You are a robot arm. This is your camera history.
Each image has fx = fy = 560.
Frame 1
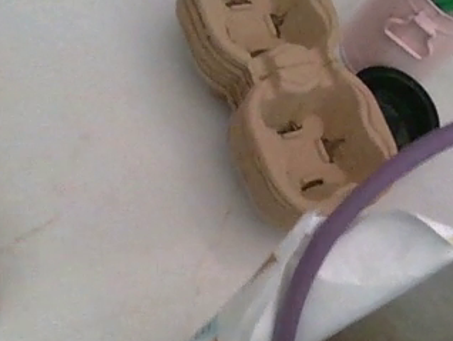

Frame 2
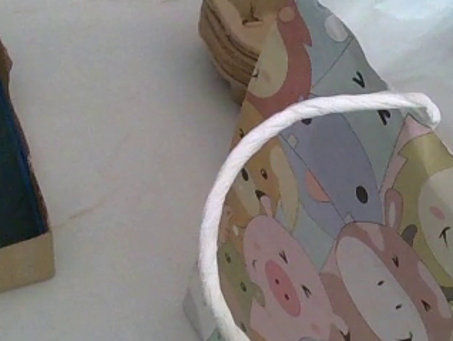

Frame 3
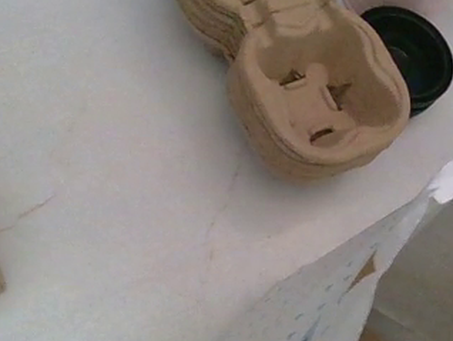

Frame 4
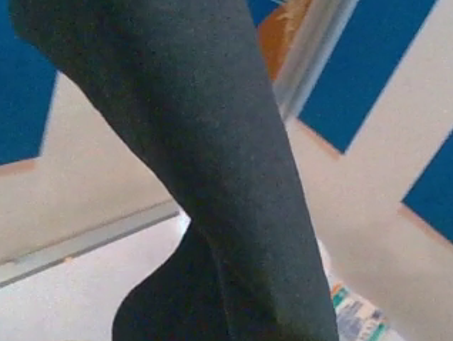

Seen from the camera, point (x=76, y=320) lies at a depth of 60.6 cm.
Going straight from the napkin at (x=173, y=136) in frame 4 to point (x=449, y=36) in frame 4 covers 71.7 cm.
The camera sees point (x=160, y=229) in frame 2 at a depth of 42.2 cm.
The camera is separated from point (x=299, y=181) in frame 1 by 40.7 cm.
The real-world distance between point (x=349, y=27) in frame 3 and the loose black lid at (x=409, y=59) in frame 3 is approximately 10.0 cm.
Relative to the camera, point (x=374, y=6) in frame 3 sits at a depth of 46.8 cm.
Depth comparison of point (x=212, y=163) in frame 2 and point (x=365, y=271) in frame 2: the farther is point (x=212, y=163) in frame 2.
